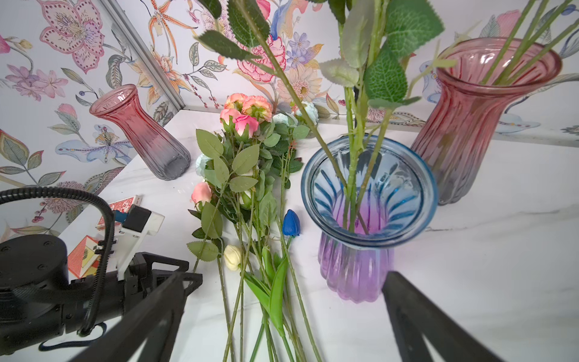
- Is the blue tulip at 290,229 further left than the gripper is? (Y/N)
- N.
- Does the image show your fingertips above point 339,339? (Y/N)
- Y.
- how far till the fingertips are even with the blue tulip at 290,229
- Approximately 0.215 m.
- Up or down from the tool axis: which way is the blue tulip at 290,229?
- Down.
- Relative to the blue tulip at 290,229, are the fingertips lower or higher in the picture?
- Lower.
